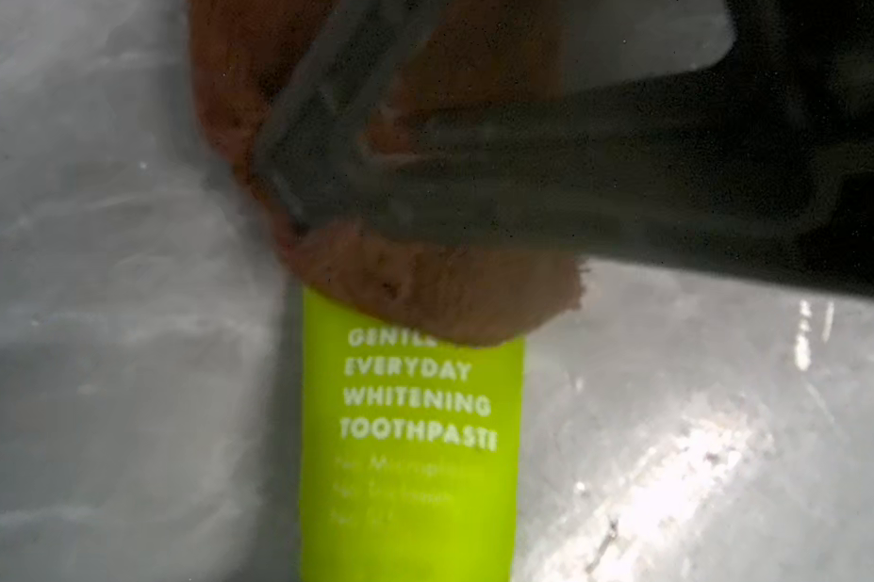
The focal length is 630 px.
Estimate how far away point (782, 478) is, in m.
0.11
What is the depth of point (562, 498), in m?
0.11
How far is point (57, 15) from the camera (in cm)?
11.4
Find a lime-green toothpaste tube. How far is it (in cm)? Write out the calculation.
Position in the image: (410, 421)
Endpoints: (301, 563), (509, 571)
Span in the image = √((509 - 301)² + (571 - 563)²) = 208 px
Physical span ≈ 2.9 cm
Distance from the camera = focal length · physical span / span in the image = 630 · 2.9 / 208 = 8.8 cm
